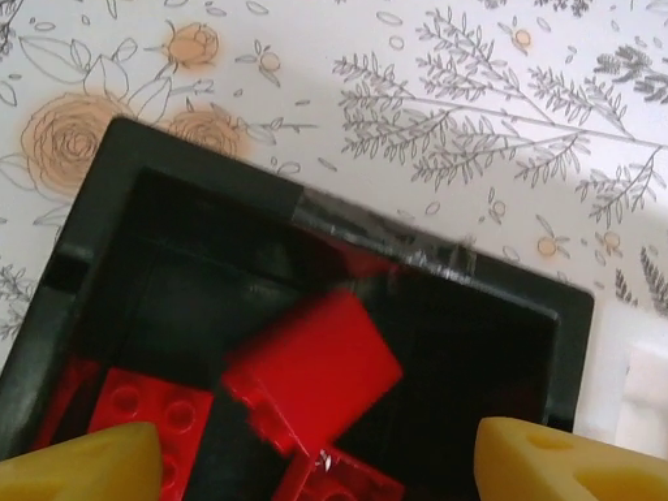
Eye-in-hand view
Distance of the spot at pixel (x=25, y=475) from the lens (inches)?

2.7 in, roughly.

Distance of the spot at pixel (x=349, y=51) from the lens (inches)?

8.3 in, roughly.

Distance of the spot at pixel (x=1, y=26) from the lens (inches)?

6.9 in, roughly.

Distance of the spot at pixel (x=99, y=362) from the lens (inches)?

5.2 in, roughly.

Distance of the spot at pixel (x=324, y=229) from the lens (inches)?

4.4 in, roughly.

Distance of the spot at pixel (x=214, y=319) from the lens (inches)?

6.8 in, roughly.

